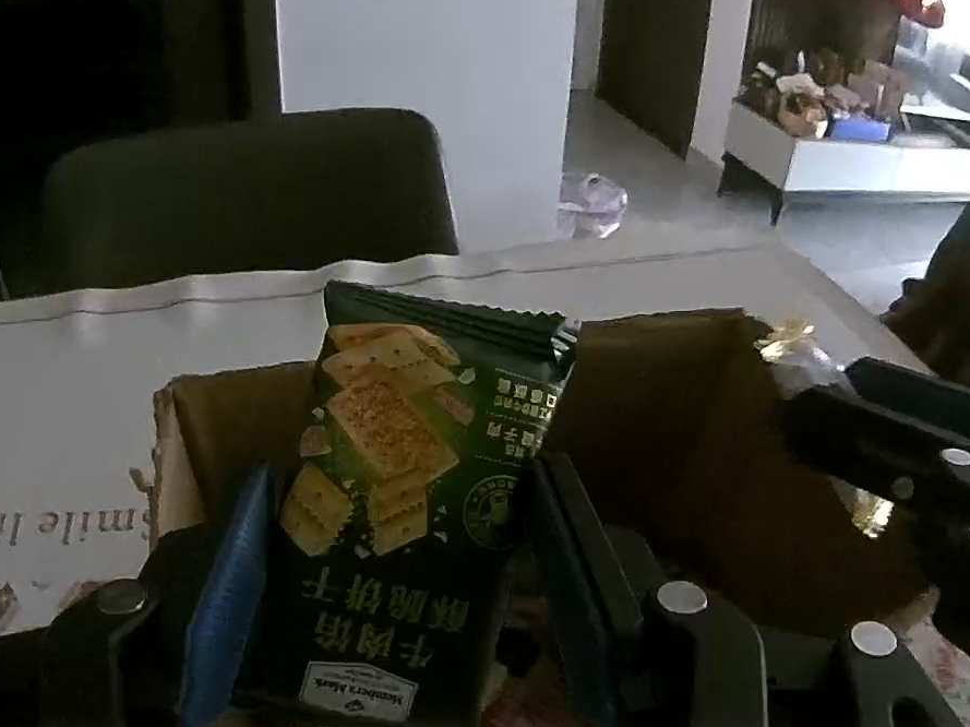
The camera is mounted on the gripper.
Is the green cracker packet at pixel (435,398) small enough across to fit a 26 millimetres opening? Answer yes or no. no
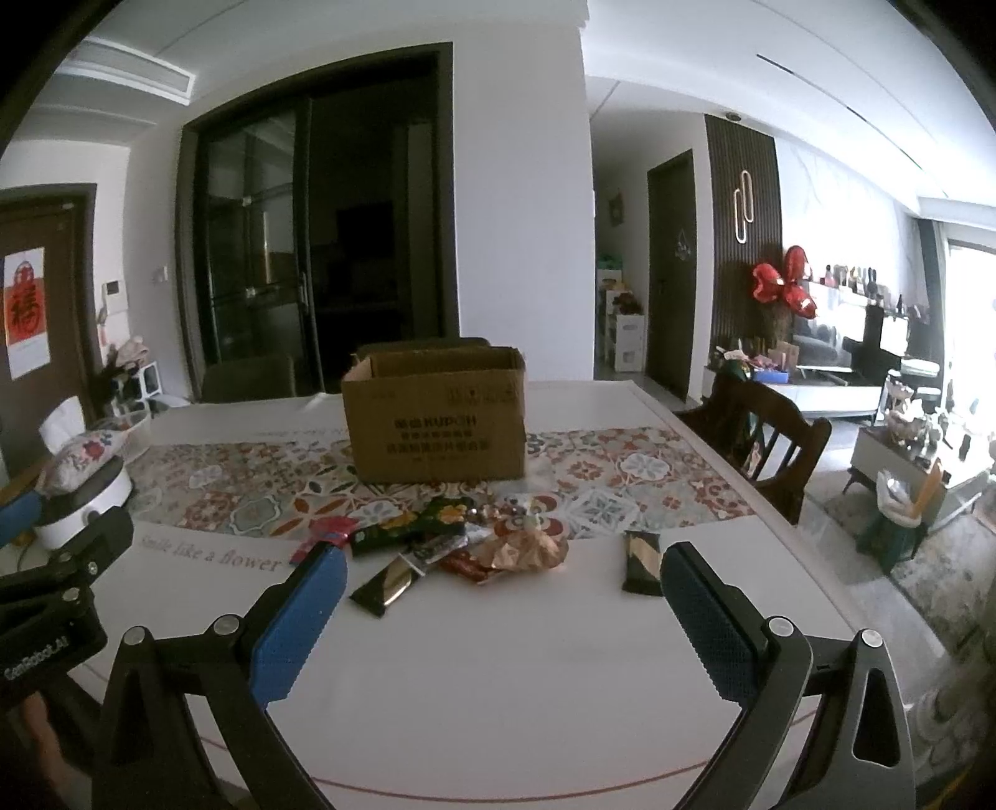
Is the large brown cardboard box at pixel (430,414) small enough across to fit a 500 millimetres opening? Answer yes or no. yes
